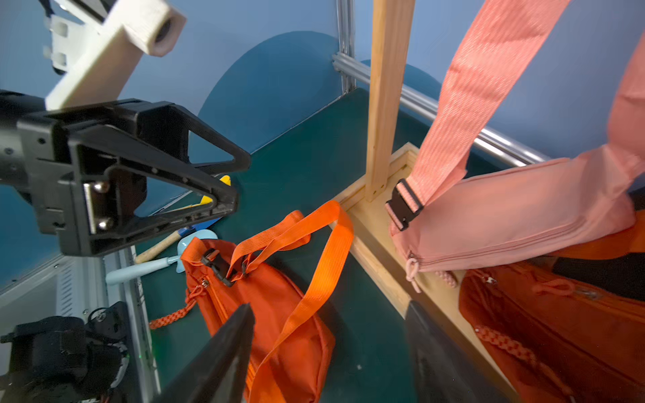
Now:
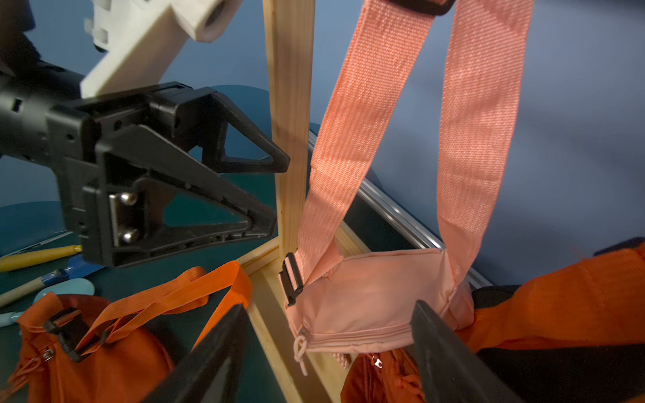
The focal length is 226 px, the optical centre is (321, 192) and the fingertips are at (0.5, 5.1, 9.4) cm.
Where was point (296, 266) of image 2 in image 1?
[412, 190]
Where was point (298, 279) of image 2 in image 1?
[417, 201]
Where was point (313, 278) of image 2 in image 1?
[432, 199]
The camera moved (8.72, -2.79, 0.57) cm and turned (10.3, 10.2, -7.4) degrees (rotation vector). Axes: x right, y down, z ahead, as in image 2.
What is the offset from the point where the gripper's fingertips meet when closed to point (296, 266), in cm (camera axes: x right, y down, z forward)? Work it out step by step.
Same point in image 1: (412, 190)
Lens distortion: small
Corrected for the turn = (412, 190) rotated by (-10.3, -10.2, 7.4) degrees = (366, 239)
Shift in x = 366 − 296 = 70 px
Pixels from centre = 366 − 321 = 45 px
Depth = (focal length × move right − pixels from centre × move ahead) / shift = (226 × 8.72 − 45 × 0.57) / 70 = (1970.72 − 25.65) / 70 = 1945.07 / 70 = 27.8 cm
Right of the camera ≈ -3.1 cm
Down from the camera ≈ 8.5 cm
Offset = (right, down, depth) − fingertips = (-3.1, 8.5, 27.8) − (0.5, 5.1, 9.4) = (-3.6, 3.4, 18.4) cm
Is that point where the fingertips would close? no
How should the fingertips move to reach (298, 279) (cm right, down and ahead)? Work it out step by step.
Same point in image 1: (417, 201)
Lens distortion: small
Corrected for the turn = (417, 201) rotated by (-10.3, -10.2, 7.4) degrees = (370, 250)
Shift in x = 370 − 298 = 72 px
Pixels from centre = 370 − 321 = 49 px
Depth = (focal length × move right − pixels from centre × move ahead) / shift = (226 × 8.72 − 49 × 0.57) / 72 = (1970.72 − 27.93) / 72 = 1942.79 / 72 = 27.0 cm
Right of the camera ≈ -2.8 cm
Down from the camera ≈ 9.7 cm
Offset = (right, down, depth) − fingertips = (-2.8, 9.7, 27.0) − (0.5, 5.1, 9.4) = (-3.3, 4.6, 17.6) cm
Is that point where the fingertips would close? no
